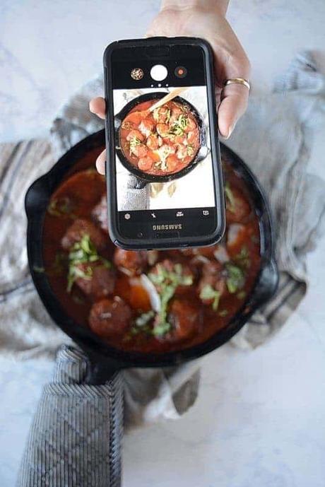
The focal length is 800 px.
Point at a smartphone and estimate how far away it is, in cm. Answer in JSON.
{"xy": [163, 143], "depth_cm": 64.1}
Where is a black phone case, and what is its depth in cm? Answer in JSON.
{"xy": [111, 151], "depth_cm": 63.8}
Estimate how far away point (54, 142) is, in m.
0.79
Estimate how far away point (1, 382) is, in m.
0.79
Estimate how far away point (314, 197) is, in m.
0.79
